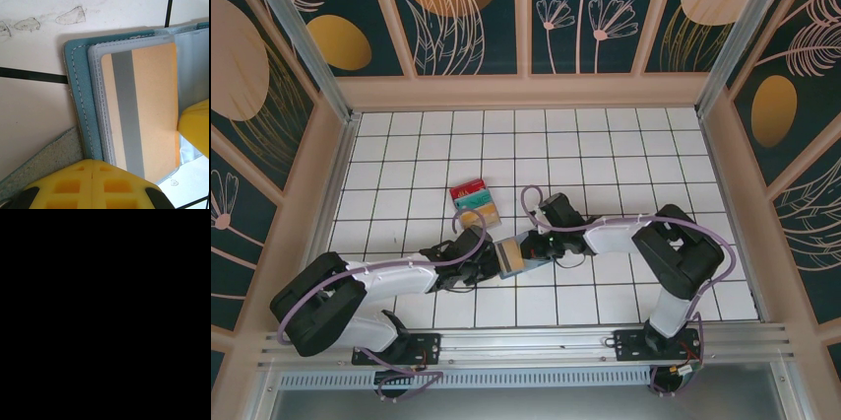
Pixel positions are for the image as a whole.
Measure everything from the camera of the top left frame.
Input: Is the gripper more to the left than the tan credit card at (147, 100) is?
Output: yes
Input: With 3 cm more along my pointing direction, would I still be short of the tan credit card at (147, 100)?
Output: no
